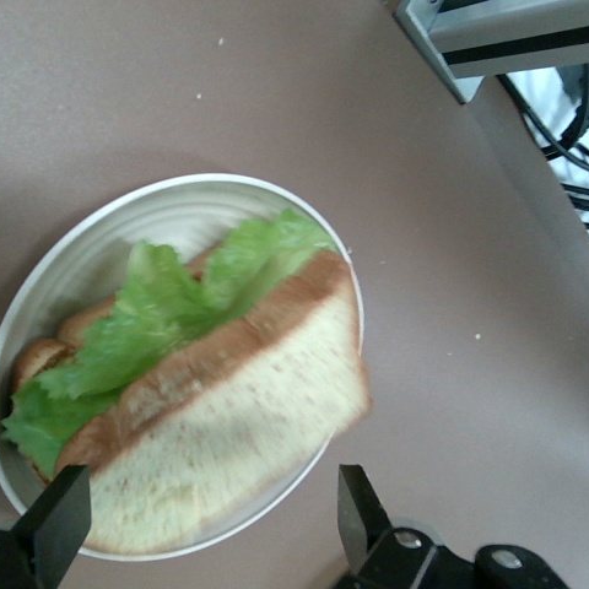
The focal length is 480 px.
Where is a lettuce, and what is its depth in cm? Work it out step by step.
Position in the image: (165, 309)
Edge pixels: (4, 432), (267, 221)
Span in pixels = √((267 - 4)² + (432 - 221)²) = 337 px
Physical span ≈ 14.5 cm
Distance = focal length · physical span / span in pixels = 480 · 14.5 / 337 = 20.7 cm
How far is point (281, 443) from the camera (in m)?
0.209
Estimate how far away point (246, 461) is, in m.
0.203
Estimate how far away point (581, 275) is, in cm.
47.2
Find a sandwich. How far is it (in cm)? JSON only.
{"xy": [211, 374], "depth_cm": 18.0}
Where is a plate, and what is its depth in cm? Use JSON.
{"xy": [187, 214], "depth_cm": 22.2}
